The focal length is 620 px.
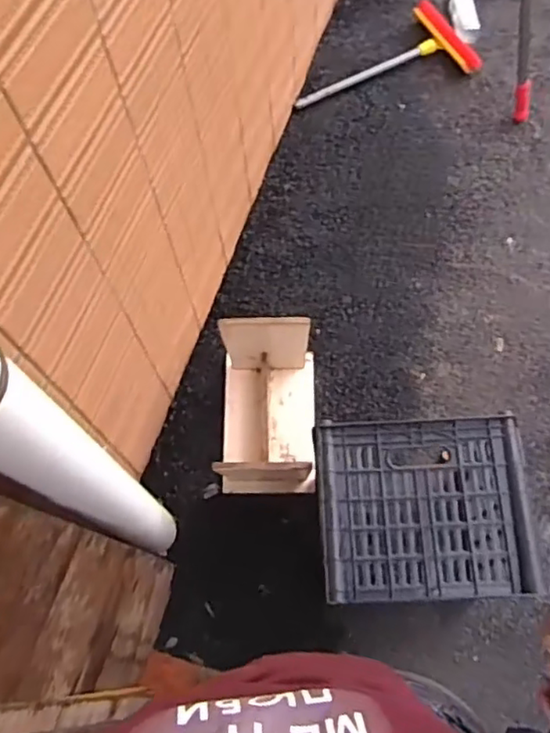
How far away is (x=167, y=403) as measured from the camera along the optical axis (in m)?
1.47

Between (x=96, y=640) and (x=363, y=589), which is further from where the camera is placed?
(x=96, y=640)

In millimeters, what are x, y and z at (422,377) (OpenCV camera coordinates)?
(360, 27, 1516)

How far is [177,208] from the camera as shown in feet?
4.01

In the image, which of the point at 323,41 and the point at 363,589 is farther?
the point at 323,41

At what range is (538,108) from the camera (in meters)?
1.79

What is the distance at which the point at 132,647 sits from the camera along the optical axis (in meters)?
1.21

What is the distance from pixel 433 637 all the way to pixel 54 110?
1.21 meters

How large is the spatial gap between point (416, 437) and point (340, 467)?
133mm

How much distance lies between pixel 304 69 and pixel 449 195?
0.56m

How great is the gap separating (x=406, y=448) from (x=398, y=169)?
3.338ft

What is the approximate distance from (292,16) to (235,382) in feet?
3.09

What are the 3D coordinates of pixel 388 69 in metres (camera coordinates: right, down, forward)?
(0.340, -0.890, 1.869)

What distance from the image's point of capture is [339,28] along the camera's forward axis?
189.9cm

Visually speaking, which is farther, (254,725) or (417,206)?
(417,206)

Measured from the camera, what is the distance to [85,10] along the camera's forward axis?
791mm

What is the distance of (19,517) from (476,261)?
4.203ft

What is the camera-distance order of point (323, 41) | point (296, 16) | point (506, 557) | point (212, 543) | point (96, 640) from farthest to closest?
point (323, 41) → point (296, 16) → point (212, 543) → point (96, 640) → point (506, 557)

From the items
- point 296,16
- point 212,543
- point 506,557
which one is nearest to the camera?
point 506,557

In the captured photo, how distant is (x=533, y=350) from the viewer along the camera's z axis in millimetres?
1509

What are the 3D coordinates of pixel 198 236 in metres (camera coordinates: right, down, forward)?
(-0.167, -0.283, 1.363)

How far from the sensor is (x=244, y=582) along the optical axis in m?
1.38

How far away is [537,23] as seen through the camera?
1.89m
